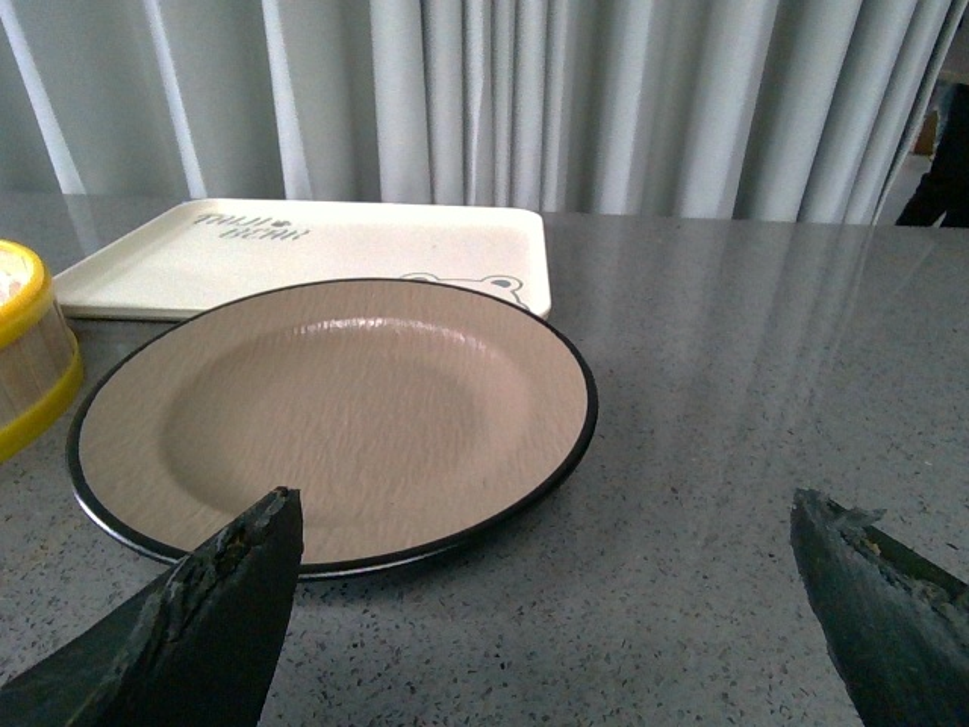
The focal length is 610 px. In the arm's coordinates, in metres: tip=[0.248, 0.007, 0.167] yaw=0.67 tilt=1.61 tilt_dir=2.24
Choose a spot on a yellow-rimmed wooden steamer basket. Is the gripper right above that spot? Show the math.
Yellow-rimmed wooden steamer basket: at (41, 371)
Going straight down, the gripper lands: below the picture
Gap right in the picture ≈ -0.246 m
Gap up in the picture ≈ 0.202 m
Picture right, in the arm's axes = (cos(yaw), sin(yaw)) = (cos(0.67), sin(0.67)) = (0.784, 0.621)
Picture up, in the arm's axes = (-sin(yaw), cos(yaw)) = (-0.621, 0.784)
Move = gap right × picture right + gap up × picture up = -0.246 × (0.784, 0.621) + 0.202 × (-0.621, 0.784) = (-0.318, 0.006) m
New position = tip + move = (0.248, 0.007) + (-0.318, 0.006) = (-0.070, 0.013) m
Length of the move = √((-0.318)² + 0.006²) = 0.318 m
Lined up (within 0.02 m)? 0.318 ≥ 0.02, so no
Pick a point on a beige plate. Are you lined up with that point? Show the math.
Beige plate: at (421, 408)
Going straight down, the gripper lands: below the picture
Gap right in the picture ≈ -0.041 m
Gap up in the picture ≈ 0.182 m
Picture right, in the arm's axes = (cos(yaw), sin(yaw)) = (cos(0.67), sin(0.67)) = (0.784, 0.621)
Picture up, in the arm's axes = (-sin(yaw), cos(yaw)) = (-0.621, 0.784)
Move = gap right × picture right + gap up × picture up = -0.041 × (0.784, 0.621) + 0.182 × (-0.621, 0.784) = (-0.145, 0.117) m
New position = tip + move = (0.248, 0.007) + (-0.145, 0.117) = (0.103, 0.124) m
Length of the move = √((-0.145)² + 0.117²) = 0.186 m
Lined up (within 0.02 m)? 0.186 ≥ 0.02, so no
